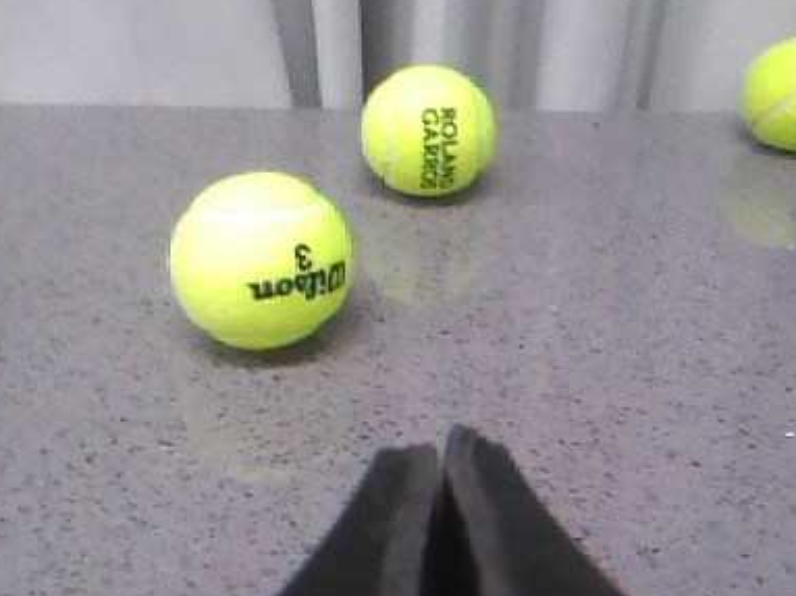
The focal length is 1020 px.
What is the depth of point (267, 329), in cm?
36.9
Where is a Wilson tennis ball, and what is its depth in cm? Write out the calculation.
Position in the image: (262, 248)
Edges: (169, 261), (352, 261)
Size in pixels = 352 - 169 = 183 px
Real size ≈ 6.6 cm
Distance = focal length * real size / size in pixels = 1020 * 6.6 / 183 = 36.8 cm
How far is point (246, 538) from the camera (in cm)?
30.5
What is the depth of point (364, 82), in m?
0.661
